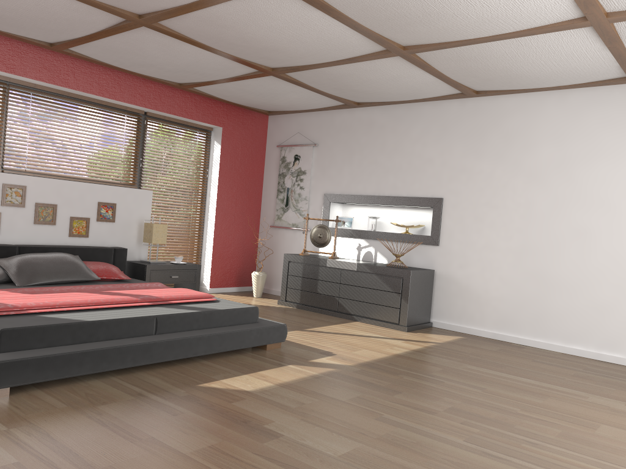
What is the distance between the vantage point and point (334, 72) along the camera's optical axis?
4.88 m

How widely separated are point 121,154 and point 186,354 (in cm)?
328

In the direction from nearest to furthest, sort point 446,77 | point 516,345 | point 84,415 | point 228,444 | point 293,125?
point 228,444
point 84,415
point 446,77
point 516,345
point 293,125

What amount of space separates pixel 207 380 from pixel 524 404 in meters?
1.90

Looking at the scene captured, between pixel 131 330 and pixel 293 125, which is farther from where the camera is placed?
pixel 293 125

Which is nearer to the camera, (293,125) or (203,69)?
(203,69)

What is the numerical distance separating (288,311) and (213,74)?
2.59 metres

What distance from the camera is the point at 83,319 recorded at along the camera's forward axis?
3.13 m

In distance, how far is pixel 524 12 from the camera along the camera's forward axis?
10.7 ft

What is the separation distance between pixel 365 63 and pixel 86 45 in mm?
2437

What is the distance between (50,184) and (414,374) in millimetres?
3769

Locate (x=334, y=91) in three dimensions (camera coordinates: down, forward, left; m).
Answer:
(-1.46, 5.53, -0.22)

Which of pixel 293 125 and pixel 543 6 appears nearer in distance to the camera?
pixel 543 6

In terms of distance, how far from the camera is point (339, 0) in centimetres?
334

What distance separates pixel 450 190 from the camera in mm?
5691

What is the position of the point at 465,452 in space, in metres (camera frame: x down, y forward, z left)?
(0.98, 2.45, -0.69)

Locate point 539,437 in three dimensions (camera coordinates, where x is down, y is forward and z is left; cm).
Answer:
(102, 271, -113)

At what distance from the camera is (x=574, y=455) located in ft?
8.25

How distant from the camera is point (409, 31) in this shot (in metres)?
3.72

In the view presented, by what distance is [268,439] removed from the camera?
2401mm

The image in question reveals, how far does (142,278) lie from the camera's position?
5.54 meters

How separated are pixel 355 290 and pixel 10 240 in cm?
334

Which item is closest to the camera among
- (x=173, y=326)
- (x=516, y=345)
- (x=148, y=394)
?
(x=148, y=394)
